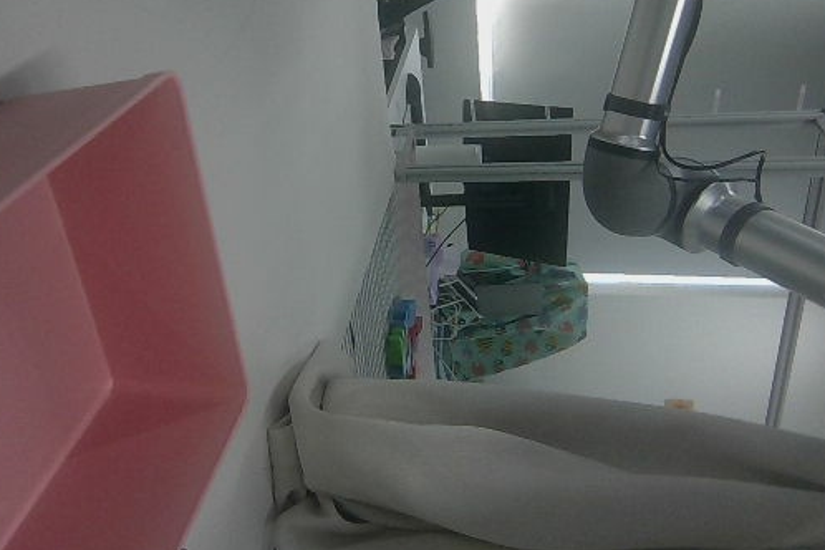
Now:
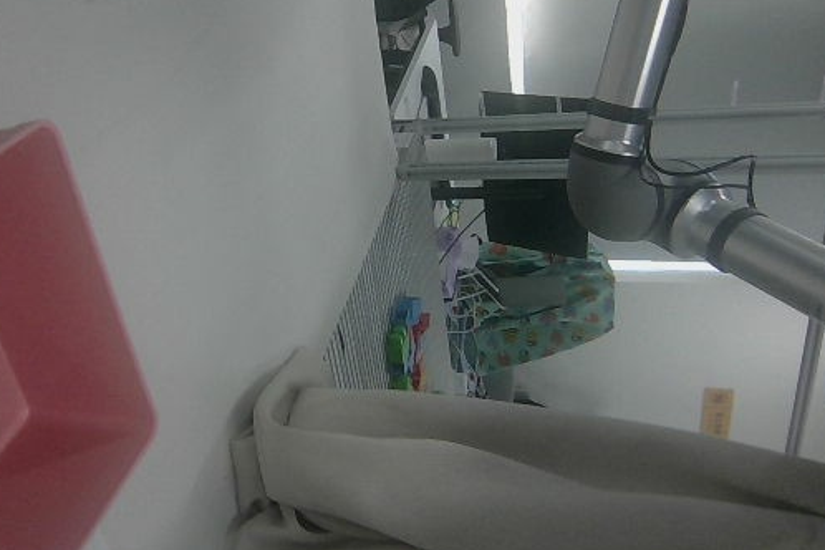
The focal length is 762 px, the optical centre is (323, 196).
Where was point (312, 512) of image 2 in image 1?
[351, 502]
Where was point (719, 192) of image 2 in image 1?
[727, 188]
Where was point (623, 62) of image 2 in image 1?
[645, 60]
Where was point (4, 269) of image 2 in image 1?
[106, 231]
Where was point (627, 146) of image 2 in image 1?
[643, 141]
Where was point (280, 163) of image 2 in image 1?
[304, 155]
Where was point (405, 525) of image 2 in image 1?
[448, 511]
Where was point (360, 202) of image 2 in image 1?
[363, 202]
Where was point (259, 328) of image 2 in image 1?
[285, 319]
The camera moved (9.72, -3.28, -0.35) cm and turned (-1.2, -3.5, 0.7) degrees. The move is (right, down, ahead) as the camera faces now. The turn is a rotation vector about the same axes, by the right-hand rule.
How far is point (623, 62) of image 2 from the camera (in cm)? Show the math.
Same point in image 1: (645, 60)
Lens distortion: small
Corrected for the turn = (645, 60) rotated by (1.2, 3.5, -0.7) degrees = (701, 35)
Disparity in x = 701 - 623 = 78 px
Pixels from centre = 701 - 323 = 378 px
Depth = (focal length * move right - pixels from centre * move ahead) / disparity = (762 * 9.72 - 378 * (-0.35)) / 78 = (7406.64 - (-132.3)) / 78 = 7538.94 / 78 = 96.7 cm
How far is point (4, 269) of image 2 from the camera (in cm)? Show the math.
Same point in image 1: (106, 231)
Lens distortion: small
Corrected for the turn = (106, 231) rotated by (1.2, 3.5, -0.7) degrees = (156, 217)
Disparity in x = 156 - 4 = 152 px
Pixels from centre = 156 - 323 = -167 px
Depth = (focal length * move right - pixels from centre * move ahead) / disparity = (762 * 9.72 - (-167) * (-0.35)) / 152 = (7406.64 - 58.45) / 152 = 7348.19 / 152 = 48.3 cm
